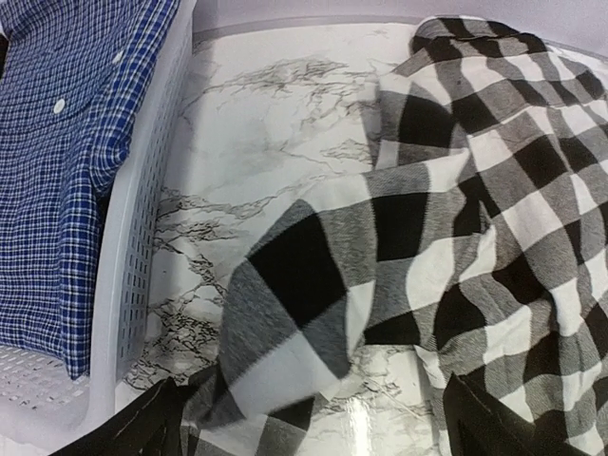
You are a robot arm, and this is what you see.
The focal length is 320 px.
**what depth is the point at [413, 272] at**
Roughly 0.176 m from the viewpoint.

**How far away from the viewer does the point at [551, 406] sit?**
Close to 0.191 m.

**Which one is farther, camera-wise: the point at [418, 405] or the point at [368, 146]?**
The point at [368, 146] is the farther one.

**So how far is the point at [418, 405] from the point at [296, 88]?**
I'd say 0.276 m.

